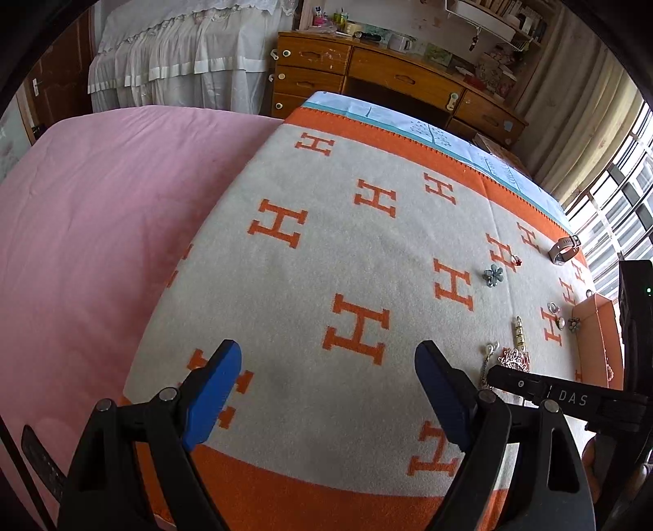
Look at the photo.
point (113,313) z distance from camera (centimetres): 26.3
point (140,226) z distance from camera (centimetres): 33.7
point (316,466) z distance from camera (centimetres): 13.0
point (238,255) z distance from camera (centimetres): 19.7
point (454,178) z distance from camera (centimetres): 31.6
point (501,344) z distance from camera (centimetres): 19.4
